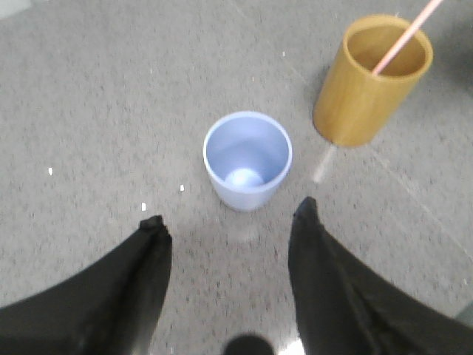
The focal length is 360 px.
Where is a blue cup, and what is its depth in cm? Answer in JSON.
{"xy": [247, 146], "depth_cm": 37.4}
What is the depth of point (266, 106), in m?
0.46
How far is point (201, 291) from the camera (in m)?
0.37
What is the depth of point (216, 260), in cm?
38.1
